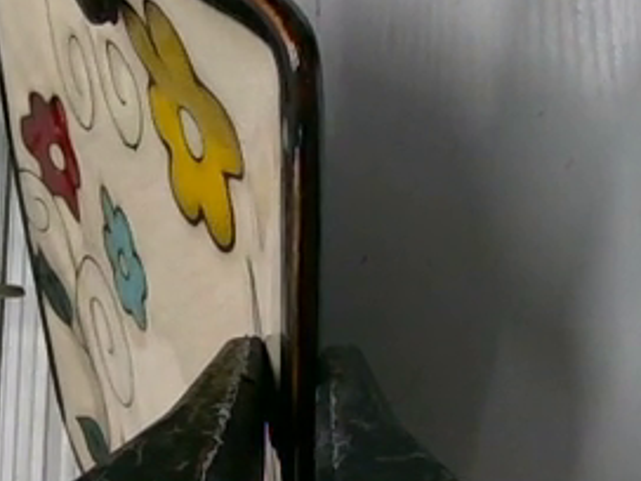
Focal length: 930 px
Tell me which of point 592,53 and point 177,69 is more distant from the lens.
=> point 592,53
I'd like the distance from the camera to point 432,128. [centimeters]
=> around 23 cm
Tell me the depth offset from point 505,295 to point 371,267. [centimeters]
=> around 3 cm
In the actual world, point 418,163 is how far from point 371,267, in centimeters?
=> around 3 cm
depth from camera for point 418,163
[centimeters]
=> around 23 cm
Range to point 354,17, in centimeters?
=> around 26 cm
